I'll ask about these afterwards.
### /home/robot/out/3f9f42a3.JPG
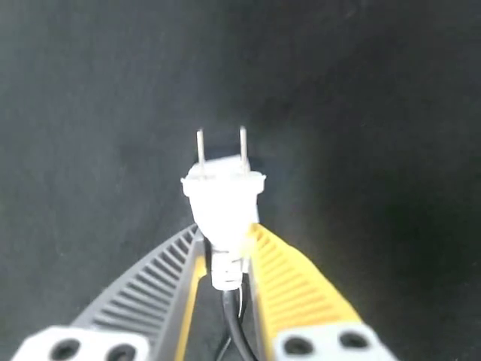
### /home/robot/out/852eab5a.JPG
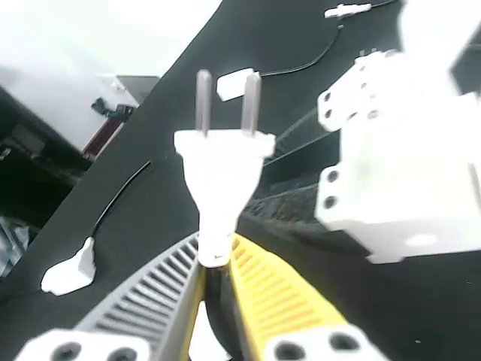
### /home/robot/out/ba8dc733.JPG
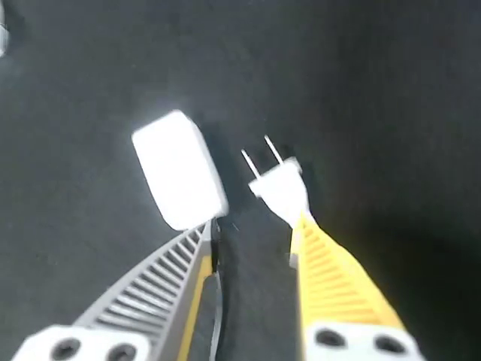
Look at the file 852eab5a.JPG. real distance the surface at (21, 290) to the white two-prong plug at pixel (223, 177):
16.9in.
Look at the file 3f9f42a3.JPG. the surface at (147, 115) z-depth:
6.8in.
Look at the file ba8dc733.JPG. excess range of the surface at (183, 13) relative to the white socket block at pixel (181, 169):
1.6in.
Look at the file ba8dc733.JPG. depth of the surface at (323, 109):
6.8in.
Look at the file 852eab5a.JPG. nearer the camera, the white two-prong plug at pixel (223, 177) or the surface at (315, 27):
The white two-prong plug at pixel (223, 177).
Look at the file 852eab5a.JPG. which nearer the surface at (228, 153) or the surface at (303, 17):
The surface at (228, 153).
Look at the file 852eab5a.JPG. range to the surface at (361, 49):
16.6in.
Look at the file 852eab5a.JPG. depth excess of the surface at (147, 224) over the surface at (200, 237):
11.2in.
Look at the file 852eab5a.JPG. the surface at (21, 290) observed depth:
16.7in.
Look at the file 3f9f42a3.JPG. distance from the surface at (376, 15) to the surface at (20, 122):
7.2in.
